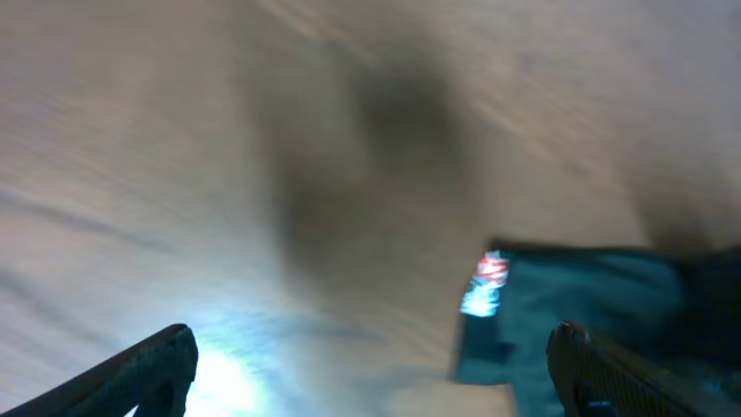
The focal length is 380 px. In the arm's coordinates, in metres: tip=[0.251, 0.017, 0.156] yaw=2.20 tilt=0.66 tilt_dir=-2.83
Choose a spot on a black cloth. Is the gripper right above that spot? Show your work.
Black cloth: pixel (654, 300)
Where the gripper would land: (313, 298)
Error right in the image: about 0.282 m
Error up in the image: about -0.004 m
Image right, in the arm's axes = (cos(yaw), sin(yaw)) = (cos(2.20), sin(2.20)) = (-0.589, 0.808)
Image up, in the arm's axes = (-sin(yaw), cos(yaw)) = (-0.808, -0.589)
Move = error right * image right + error up * image up = 0.282 * (-0.589, 0.808) + (-0.004) * (-0.808, -0.589) = (-0.163, 0.230) m
Target = tip + move = (0.251, 0.017) + (-0.163, 0.230) = (0.088, 0.247) m
Distance to move = sqrt((-0.163)^2 + 0.230^2) = 0.282 m
Lined up (within 0.02 m)? 0.282 >= 0.02, so no
